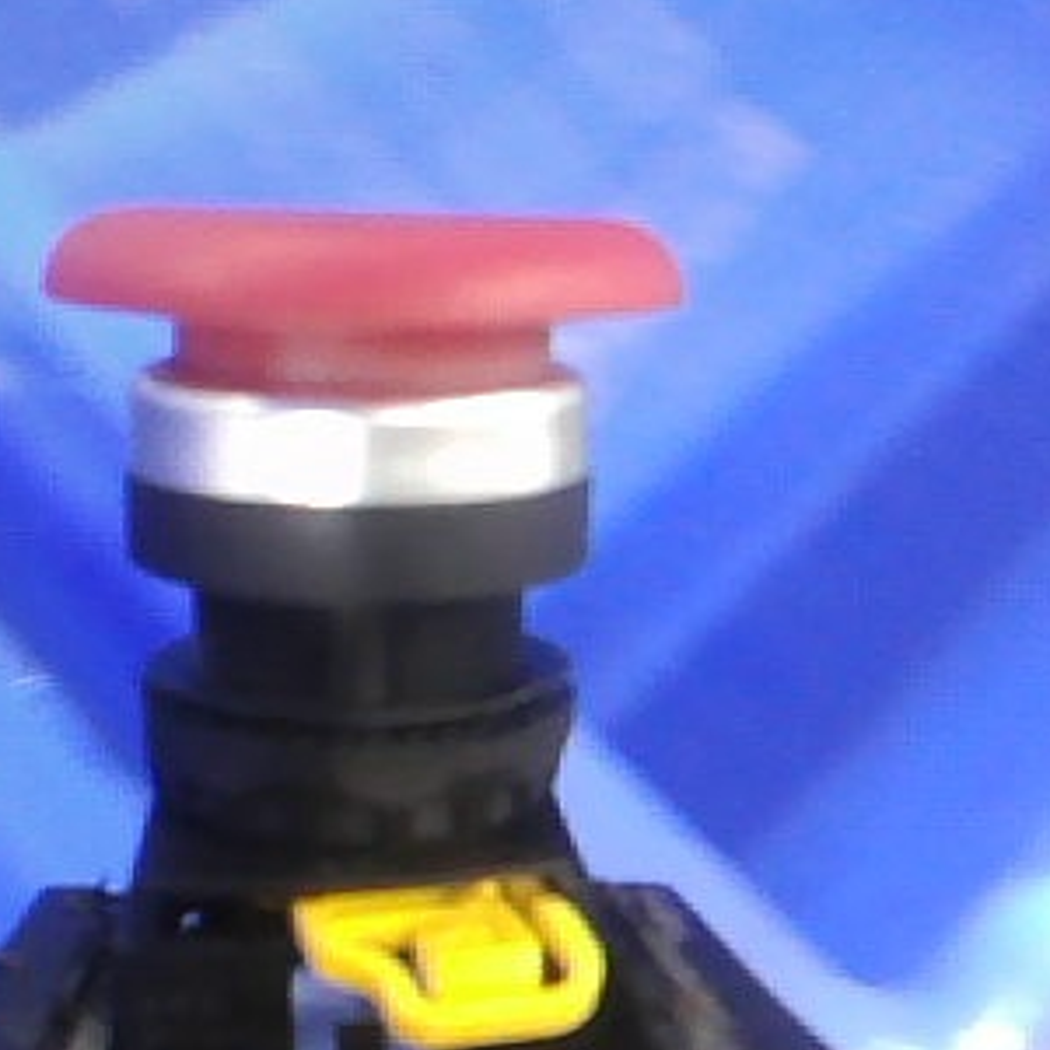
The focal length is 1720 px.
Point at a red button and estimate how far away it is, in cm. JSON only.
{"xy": [362, 267], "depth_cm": 9.5}
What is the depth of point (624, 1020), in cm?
10.5
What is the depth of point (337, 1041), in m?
0.102
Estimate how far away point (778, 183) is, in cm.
52.0
